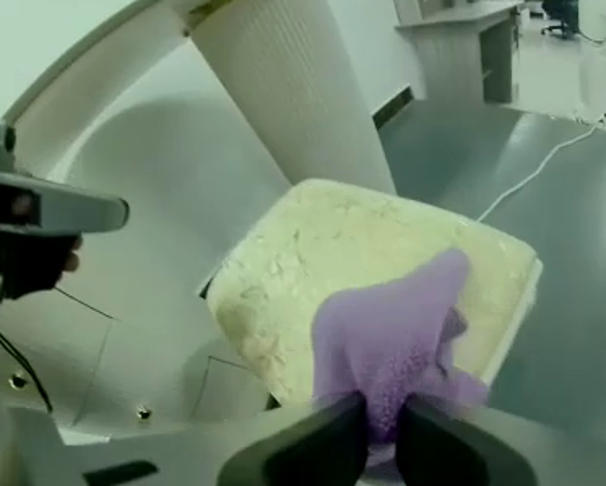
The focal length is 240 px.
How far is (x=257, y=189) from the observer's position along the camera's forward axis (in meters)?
1.005

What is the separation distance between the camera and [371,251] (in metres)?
0.233

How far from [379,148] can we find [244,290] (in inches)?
20.98

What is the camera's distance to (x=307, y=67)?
1.453 feet

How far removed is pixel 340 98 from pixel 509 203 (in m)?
0.597

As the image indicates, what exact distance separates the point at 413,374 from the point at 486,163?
976mm

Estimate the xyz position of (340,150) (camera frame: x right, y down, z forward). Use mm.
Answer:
(80, -219, 569)

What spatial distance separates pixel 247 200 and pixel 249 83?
0.558 metres

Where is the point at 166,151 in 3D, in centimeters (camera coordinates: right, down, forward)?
(-44.7, -29.1, 78.5)

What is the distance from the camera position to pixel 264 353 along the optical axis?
9.18 inches

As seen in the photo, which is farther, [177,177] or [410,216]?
[177,177]

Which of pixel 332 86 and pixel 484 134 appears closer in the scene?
pixel 332 86

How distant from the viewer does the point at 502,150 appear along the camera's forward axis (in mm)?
729

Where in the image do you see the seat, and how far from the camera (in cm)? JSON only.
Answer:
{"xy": [304, 270], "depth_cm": 26.2}

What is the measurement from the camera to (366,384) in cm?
9.1

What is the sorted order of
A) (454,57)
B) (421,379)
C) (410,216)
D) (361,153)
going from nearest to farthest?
1. (421,379)
2. (410,216)
3. (361,153)
4. (454,57)

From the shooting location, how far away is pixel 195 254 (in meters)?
0.948

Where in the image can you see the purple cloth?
(392,335)

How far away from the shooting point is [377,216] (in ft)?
0.839
